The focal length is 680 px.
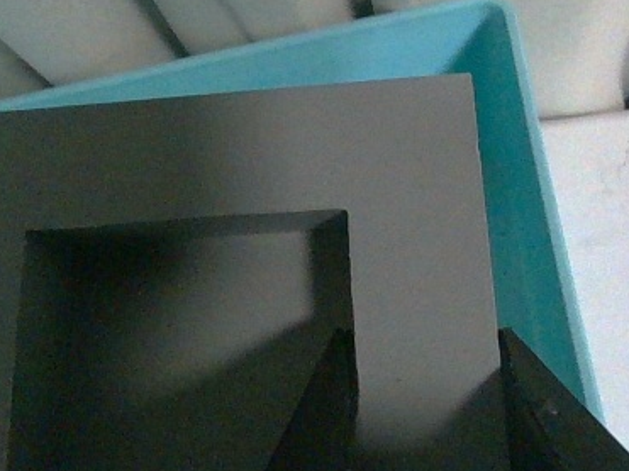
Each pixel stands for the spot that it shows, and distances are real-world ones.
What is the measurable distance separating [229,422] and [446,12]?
0.189m

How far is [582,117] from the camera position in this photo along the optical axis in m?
0.328

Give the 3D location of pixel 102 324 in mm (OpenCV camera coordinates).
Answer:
(-34, 14, 111)

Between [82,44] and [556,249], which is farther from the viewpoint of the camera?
[82,44]

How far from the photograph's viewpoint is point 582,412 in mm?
79

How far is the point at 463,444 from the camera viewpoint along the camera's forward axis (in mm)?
85

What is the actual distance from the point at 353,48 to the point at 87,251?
17.7 cm

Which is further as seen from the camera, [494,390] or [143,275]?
[143,275]

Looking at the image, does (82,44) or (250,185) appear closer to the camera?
(250,185)

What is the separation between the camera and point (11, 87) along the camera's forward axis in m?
0.324

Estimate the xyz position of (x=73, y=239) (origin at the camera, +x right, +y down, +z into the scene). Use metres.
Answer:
(-0.036, 0.001, 0.103)

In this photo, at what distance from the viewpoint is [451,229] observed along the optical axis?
0.090 meters

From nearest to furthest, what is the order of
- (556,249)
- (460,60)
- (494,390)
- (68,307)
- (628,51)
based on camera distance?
(494,390)
(68,307)
(556,249)
(460,60)
(628,51)

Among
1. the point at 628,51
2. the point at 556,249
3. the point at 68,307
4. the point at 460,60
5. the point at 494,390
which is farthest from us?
the point at 628,51

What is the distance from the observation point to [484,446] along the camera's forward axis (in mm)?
85

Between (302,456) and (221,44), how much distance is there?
0.755 ft

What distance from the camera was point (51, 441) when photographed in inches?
4.11

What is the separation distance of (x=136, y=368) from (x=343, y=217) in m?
0.042

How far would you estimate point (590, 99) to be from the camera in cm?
31.7

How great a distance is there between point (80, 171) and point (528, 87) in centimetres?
16.9

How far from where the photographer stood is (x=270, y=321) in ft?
0.356

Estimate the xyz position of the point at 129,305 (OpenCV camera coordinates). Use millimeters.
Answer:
(-30, 11, 111)

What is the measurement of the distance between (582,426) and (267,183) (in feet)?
0.165
